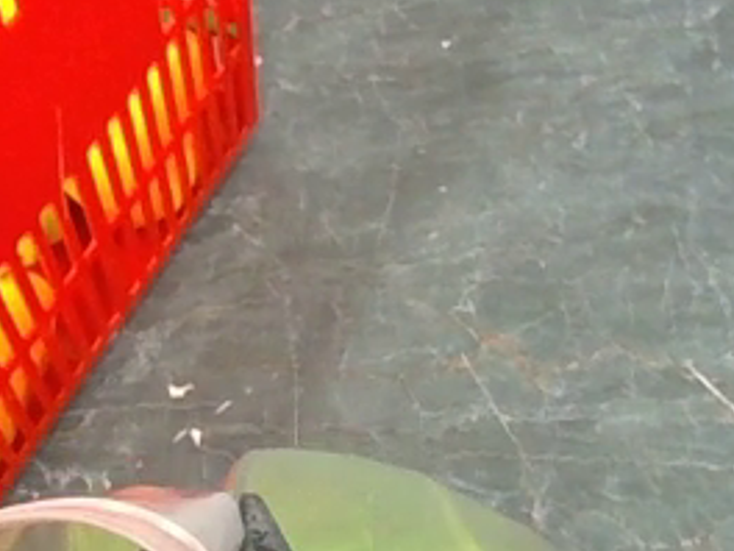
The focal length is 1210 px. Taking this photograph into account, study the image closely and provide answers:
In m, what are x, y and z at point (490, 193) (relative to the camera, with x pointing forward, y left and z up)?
(0.562, -0.054, 0.036)

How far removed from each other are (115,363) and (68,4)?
0.177 meters

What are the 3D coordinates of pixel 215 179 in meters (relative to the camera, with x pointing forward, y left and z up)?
(0.567, 0.072, 0.044)

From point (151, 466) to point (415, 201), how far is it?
17.4 cm

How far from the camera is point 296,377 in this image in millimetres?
511

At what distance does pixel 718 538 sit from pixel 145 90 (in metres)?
0.275

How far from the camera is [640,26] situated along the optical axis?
61.7cm

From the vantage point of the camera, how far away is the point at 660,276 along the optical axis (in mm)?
523

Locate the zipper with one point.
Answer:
(126, 518)

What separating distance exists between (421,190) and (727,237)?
0.134 m

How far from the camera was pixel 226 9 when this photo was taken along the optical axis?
51.9 cm

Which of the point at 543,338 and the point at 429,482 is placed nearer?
the point at 429,482

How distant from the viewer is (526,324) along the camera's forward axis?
515 mm

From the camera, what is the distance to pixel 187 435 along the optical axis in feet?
1.634

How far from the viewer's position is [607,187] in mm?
556

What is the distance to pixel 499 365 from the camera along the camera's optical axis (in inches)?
19.82
